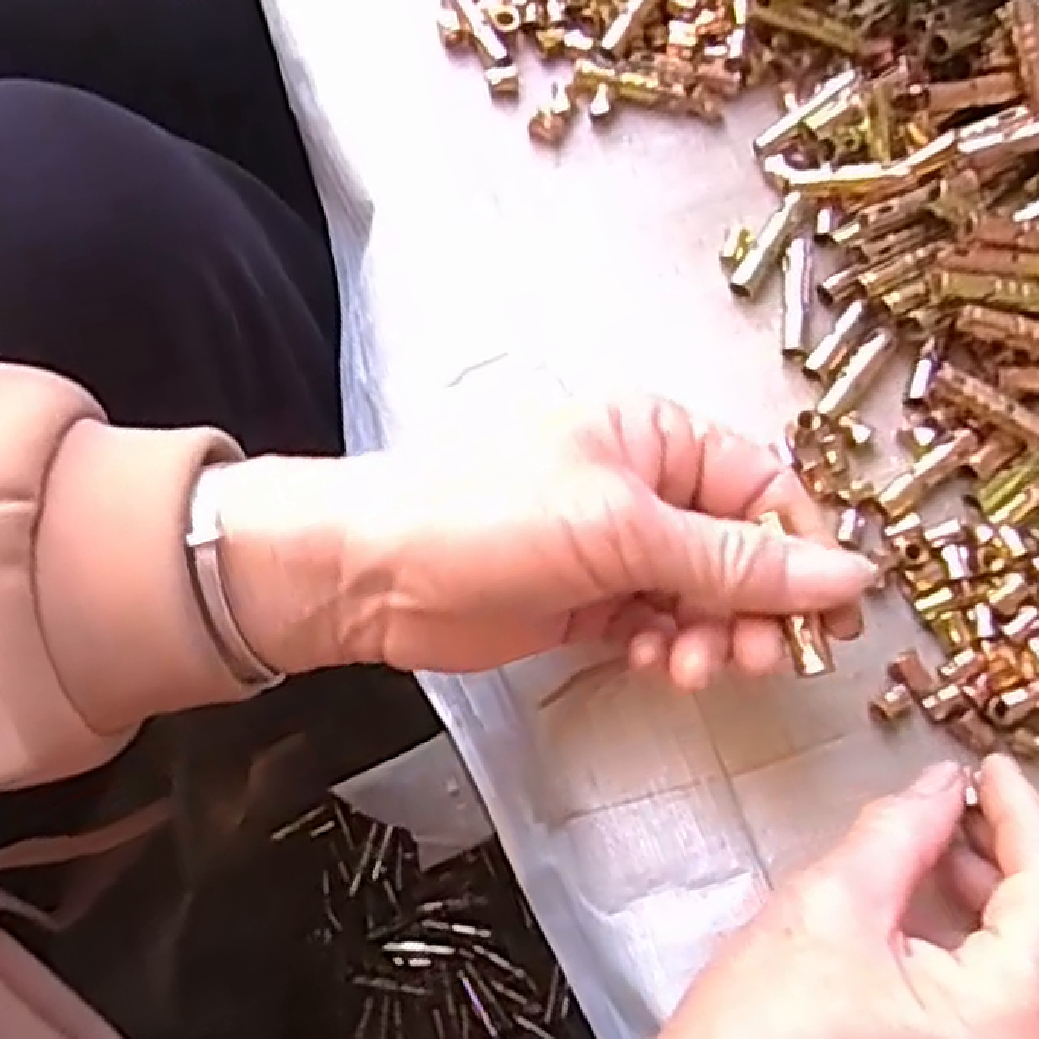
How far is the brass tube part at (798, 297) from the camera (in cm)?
36.0
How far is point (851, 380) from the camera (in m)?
0.347
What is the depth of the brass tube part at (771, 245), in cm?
36.5
